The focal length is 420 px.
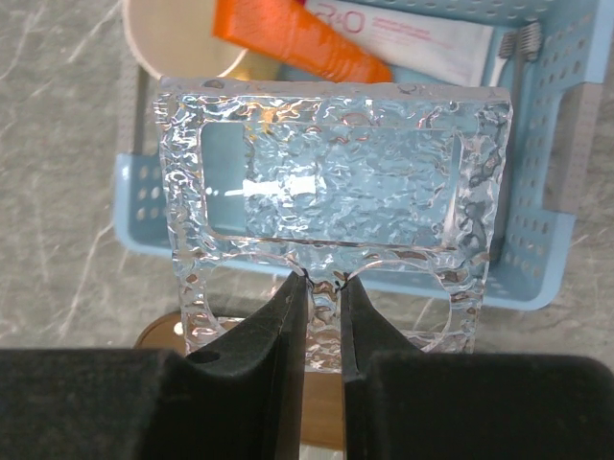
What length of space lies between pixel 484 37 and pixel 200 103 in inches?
10.76

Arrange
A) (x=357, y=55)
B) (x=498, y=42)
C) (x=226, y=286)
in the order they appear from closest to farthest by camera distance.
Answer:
(x=357, y=55)
(x=498, y=42)
(x=226, y=286)

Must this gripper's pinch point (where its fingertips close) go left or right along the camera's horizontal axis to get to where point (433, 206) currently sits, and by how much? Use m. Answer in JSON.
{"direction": "right", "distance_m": 0.031}

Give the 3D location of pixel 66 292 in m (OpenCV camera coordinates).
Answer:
(-0.219, 0.057, 0.398)

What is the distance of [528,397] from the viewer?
30 mm

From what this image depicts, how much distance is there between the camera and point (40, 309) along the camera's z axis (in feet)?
1.327

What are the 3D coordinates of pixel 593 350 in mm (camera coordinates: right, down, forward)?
(243, 102, 332)

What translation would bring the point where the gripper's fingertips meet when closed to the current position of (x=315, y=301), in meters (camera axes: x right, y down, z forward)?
(-0.004, 0.005, -0.012)

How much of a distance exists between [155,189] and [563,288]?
1.096 ft

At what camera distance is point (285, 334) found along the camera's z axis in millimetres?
89

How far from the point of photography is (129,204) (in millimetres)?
289

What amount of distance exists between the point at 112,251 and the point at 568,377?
1.327 feet

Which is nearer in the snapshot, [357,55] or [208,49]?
[208,49]

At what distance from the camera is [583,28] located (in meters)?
0.239

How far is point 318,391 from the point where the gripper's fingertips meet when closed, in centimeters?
23.3

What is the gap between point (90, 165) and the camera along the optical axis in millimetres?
378

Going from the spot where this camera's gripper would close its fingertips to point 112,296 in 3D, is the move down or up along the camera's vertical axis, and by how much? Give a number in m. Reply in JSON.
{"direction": "down", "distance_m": 0.042}

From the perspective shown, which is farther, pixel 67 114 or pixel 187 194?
pixel 67 114

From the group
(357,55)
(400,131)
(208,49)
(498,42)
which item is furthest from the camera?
(498,42)

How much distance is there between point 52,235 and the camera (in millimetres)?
393

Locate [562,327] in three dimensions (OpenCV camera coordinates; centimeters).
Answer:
(21.6, 8.2, 33.3)

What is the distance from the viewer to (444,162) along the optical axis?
116mm

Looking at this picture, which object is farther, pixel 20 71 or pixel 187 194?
pixel 20 71

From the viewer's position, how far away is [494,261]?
325 mm

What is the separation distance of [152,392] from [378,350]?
0.051 m

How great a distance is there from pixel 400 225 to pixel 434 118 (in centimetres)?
3.3

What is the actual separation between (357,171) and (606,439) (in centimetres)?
9.9
